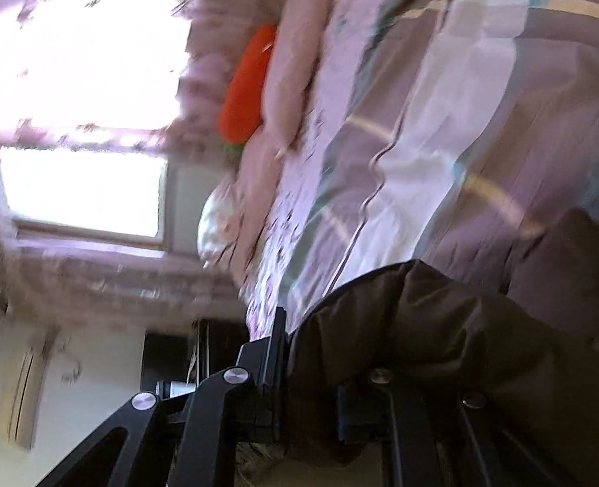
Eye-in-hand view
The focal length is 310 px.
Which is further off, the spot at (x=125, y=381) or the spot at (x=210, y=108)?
spot at (x=125, y=381)

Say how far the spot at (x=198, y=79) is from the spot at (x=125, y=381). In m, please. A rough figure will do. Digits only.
2.12

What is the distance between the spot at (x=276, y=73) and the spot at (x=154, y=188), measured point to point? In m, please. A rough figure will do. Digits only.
0.96

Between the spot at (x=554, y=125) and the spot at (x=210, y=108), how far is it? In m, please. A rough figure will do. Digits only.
1.26

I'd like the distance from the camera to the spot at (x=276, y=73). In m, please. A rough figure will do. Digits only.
0.87

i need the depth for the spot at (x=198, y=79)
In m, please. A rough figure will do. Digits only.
1.10

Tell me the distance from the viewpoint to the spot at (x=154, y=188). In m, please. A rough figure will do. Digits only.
1.49

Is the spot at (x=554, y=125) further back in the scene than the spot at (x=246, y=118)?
No.

